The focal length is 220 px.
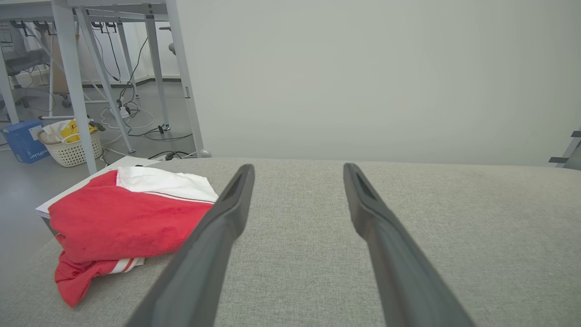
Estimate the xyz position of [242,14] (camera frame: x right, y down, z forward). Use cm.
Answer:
(-12.0, -35.5, 55.0)

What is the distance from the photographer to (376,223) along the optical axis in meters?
0.07

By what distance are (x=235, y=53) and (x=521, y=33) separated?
2.376 feet

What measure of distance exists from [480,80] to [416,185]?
0.43 metres

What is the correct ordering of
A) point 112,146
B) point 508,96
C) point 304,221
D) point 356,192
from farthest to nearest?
1. point 112,146
2. point 508,96
3. point 304,221
4. point 356,192

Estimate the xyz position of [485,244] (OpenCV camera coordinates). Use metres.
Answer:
(0.251, 0.115, 0.275)

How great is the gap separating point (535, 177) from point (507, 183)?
0.333ft

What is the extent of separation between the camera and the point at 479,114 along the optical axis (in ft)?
2.04

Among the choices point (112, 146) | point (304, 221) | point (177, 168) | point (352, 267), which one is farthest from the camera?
point (112, 146)

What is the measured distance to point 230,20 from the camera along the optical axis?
1.834ft

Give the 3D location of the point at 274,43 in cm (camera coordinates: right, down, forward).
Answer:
(-4.0, -29.3, 57.7)

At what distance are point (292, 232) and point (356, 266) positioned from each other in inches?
3.43

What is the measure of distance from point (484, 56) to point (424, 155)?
0.994 feet

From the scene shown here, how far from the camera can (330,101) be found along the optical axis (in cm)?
64.1

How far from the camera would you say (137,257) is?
236mm

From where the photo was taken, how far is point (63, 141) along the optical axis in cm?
104.7

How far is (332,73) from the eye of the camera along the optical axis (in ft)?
1.97

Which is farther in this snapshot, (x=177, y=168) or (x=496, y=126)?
(x=496, y=126)

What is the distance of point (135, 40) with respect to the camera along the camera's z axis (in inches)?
102.29

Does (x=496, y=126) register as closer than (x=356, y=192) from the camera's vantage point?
No

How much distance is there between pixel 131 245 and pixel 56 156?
133.8 cm

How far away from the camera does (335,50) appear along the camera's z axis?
0.57 metres

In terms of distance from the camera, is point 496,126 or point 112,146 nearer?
point 496,126
